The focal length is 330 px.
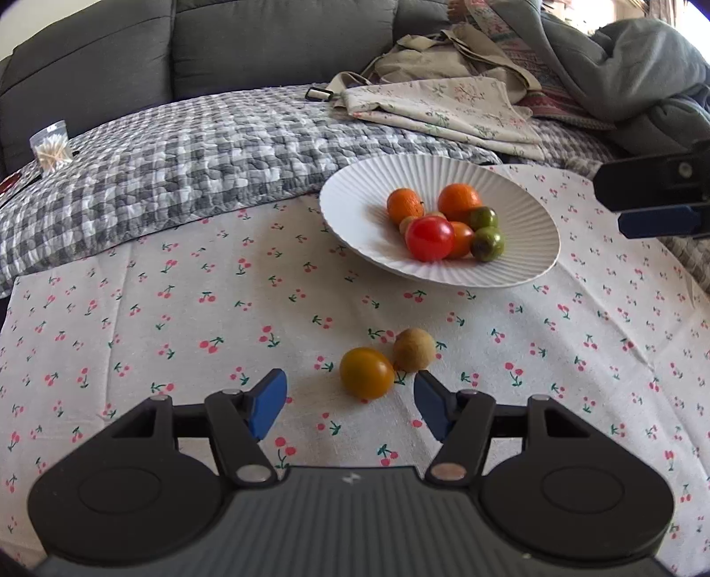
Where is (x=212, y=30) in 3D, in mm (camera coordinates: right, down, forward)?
(-336, -654, 552)

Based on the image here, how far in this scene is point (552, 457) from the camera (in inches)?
2.28

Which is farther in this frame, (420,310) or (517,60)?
(517,60)

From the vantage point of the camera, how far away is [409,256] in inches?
9.99

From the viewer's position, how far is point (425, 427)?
177mm

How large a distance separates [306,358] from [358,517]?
164 millimetres

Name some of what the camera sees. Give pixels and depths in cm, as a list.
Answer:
- grey sofa (266, 40): 58.9 cm
- checked quilt (186, 150): 32.3 cm
- red tomato (429, 237): 23.2 cm
- yellow-orange tomato (367, 372): 18.0 cm
- tan round fruit (413, 349): 19.3 cm
- white ribbed plate (524, 262): 23.6 cm

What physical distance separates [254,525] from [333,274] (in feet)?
0.739

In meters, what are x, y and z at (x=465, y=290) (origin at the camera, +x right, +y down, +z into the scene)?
(0.092, -0.006, 0.254)

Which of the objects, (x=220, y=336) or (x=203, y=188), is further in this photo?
(x=203, y=188)

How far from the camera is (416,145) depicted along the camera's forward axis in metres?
0.382

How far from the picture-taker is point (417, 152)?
0.377 meters

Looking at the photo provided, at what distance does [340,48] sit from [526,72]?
0.442 meters

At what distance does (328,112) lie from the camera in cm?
41.8

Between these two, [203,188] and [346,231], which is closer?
[346,231]

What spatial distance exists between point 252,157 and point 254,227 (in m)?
0.091

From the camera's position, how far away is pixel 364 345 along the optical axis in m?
0.216

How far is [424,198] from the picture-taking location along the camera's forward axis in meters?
0.328
